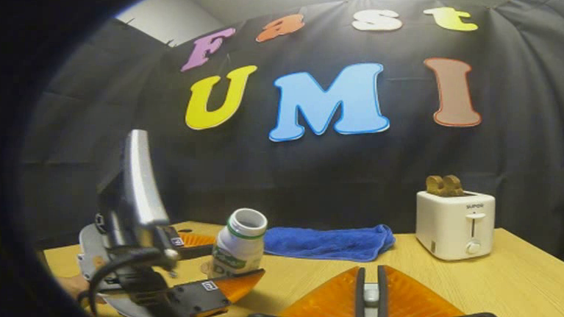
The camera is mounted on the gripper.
- How far away does point (x=453, y=285) sit from the point where this was shot?
A: 0.317 m B: 0.156 m C: 0.222 m D: 0.453 m
- C
- Could you estimate how far point (x=227, y=145) is from the camera?
A: 2.741 m B: 0.846 m C: 1.523 m D: 0.470 m
- B
- Depth reading at point (x=487, y=61)?
A: 1.294 m B: 0.757 m C: 0.442 m
- C
- Estimate the distance between the camera and point (x=394, y=221).
A: 0.308 m B: 0.089 m C: 0.165 m D: 0.574 m
- D
